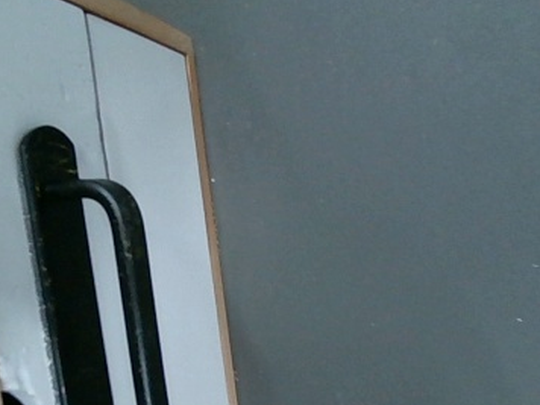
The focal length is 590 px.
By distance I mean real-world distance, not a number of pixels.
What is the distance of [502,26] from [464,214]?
0.102 meters

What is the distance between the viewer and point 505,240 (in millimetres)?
327

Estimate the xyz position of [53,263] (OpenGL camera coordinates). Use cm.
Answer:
(-7.9, -2.3, -21.6)

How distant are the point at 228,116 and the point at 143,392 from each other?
201mm

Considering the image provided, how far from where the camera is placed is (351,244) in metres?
0.352

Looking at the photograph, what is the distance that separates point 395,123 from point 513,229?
0.293ft

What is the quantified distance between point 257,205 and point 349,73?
3.76 inches

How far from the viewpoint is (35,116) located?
0.223 m

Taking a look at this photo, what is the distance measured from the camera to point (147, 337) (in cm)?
21.4

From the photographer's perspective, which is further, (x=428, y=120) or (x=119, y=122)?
(x=428, y=120)

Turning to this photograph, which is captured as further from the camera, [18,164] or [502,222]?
[502,222]

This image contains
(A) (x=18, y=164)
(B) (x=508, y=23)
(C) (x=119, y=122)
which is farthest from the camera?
(B) (x=508, y=23)

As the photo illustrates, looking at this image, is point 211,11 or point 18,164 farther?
point 211,11

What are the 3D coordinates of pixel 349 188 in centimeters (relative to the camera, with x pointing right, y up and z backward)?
(4.7, 0.7, -35.1)

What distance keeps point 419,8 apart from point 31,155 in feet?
0.741

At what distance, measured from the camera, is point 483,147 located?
32.8cm

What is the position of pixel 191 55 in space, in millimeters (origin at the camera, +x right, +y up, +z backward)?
(-47, 89, -370)

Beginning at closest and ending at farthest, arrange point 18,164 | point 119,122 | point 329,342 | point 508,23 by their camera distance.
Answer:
point 18,164
point 119,122
point 508,23
point 329,342

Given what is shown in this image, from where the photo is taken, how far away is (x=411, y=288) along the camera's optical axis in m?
0.343

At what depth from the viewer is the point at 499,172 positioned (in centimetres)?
32.6

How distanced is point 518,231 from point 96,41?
238mm

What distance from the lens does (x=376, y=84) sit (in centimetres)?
34.3

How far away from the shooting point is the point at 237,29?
365mm
